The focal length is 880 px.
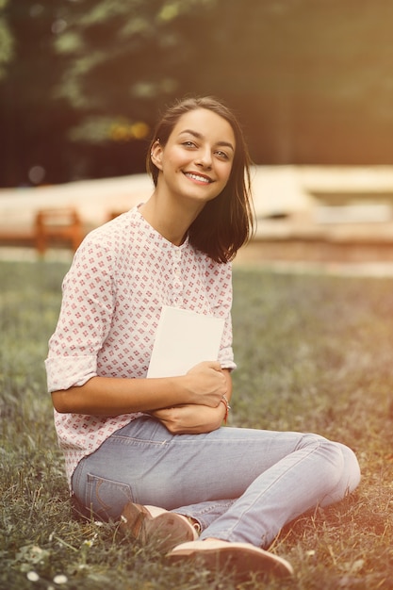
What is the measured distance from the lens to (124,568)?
245cm

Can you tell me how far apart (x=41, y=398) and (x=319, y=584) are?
257 cm

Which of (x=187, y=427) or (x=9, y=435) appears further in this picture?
(x=9, y=435)

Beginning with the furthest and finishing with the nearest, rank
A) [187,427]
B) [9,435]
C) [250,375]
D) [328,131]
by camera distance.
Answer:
[328,131] → [250,375] → [9,435] → [187,427]

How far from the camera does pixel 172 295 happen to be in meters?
2.89

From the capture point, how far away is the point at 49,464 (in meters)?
3.48

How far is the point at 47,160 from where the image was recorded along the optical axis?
27.1 meters

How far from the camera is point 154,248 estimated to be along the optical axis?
2842mm

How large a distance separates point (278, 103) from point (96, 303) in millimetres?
22061

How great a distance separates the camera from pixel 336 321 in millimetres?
7301

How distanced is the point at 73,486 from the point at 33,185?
85.3ft

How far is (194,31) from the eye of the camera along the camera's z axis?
21094 mm

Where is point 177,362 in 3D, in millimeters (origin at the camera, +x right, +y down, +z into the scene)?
(-60, 216, 2820)

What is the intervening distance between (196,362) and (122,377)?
0.83ft

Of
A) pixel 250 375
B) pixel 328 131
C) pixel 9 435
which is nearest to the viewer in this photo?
pixel 9 435

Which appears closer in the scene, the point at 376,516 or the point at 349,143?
the point at 376,516

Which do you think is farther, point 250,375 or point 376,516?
point 250,375

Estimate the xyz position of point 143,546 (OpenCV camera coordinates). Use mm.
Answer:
(-153, 730, 2561)

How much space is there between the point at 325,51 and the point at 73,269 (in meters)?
20.1

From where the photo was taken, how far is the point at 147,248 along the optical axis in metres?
2.82

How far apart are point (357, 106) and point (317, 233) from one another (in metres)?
12.5

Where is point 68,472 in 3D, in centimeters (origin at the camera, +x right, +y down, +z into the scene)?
(-42, 58, 286)

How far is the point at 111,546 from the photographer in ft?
8.55
